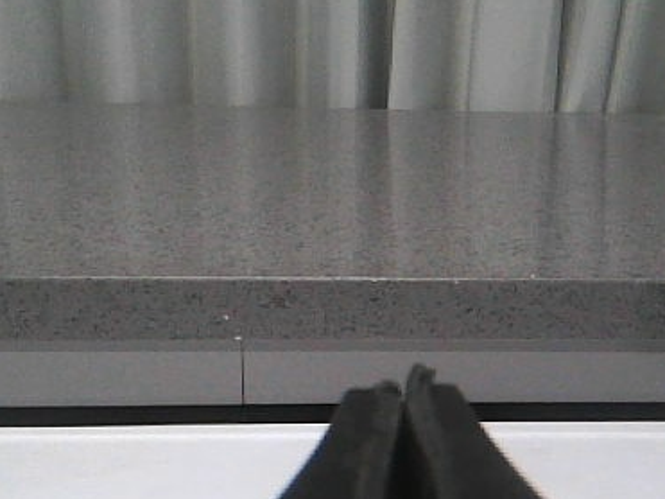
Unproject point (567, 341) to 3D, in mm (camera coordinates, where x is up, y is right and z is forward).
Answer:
(-56, 142, 525)

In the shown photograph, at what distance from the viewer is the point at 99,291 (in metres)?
0.52

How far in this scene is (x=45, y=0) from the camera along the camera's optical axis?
113.4 centimetres

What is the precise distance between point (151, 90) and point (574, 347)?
773mm

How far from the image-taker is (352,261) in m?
0.55

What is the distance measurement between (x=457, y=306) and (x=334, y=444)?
16.66 inches

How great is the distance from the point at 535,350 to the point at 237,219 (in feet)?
0.77

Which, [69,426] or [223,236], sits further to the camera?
[223,236]

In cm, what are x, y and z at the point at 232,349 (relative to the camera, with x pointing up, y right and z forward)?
(-6.0, -6.0, 53.5)

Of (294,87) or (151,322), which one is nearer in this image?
(151,322)

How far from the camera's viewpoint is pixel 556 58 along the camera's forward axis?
1.11 meters

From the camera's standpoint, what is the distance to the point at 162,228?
0.61 m

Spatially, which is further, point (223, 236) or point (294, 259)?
point (223, 236)

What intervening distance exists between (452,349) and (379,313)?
51 mm

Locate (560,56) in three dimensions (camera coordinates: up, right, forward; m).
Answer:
(0.250, 0.295, 1.122)

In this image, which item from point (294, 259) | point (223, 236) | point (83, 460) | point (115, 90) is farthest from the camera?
point (115, 90)

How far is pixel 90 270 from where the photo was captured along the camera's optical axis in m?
0.53

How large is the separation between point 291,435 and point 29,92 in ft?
2.61

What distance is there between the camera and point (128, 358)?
0.54 metres

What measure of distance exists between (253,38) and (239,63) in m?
0.04

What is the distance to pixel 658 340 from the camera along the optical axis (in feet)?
1.71

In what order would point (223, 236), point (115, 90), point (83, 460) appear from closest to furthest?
point (83, 460) → point (223, 236) → point (115, 90)

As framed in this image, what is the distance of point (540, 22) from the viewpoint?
108.1 centimetres
